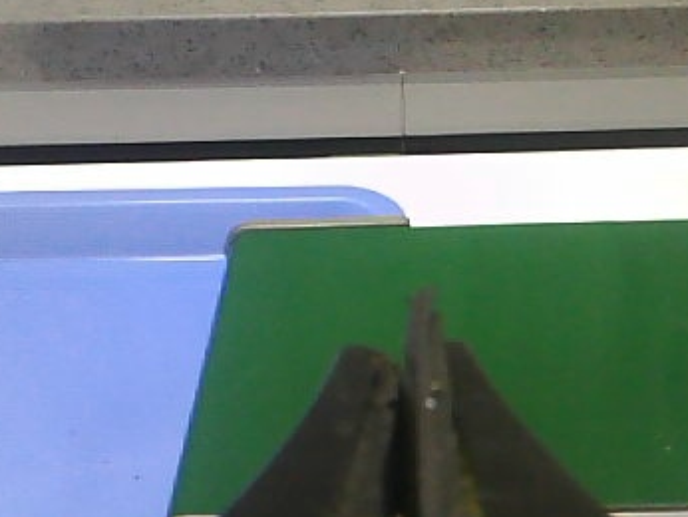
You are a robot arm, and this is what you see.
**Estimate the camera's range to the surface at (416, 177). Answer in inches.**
22.5

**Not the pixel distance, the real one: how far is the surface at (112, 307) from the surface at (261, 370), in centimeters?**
15.8

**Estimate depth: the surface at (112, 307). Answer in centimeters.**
48.4

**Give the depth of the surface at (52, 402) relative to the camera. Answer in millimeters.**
436

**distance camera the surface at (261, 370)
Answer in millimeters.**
351

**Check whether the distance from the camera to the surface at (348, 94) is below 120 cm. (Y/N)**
Y.

